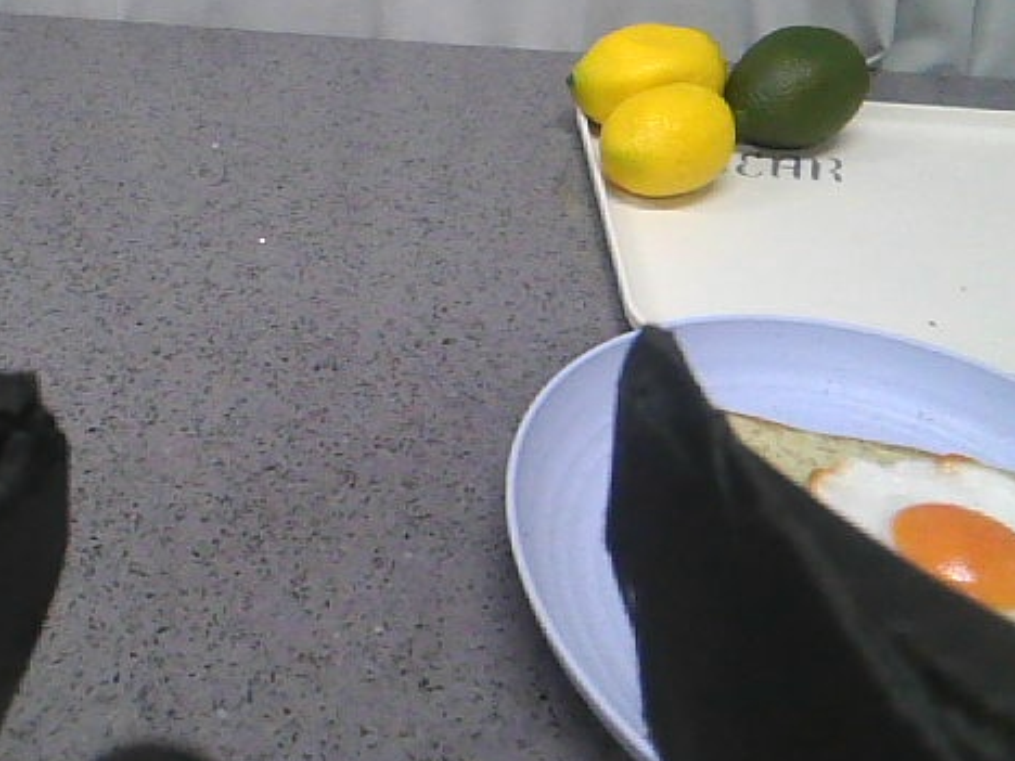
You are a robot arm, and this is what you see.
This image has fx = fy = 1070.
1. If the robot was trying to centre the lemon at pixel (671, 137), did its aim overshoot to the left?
Yes.
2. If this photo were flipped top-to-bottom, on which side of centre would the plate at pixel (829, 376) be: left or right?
Right.
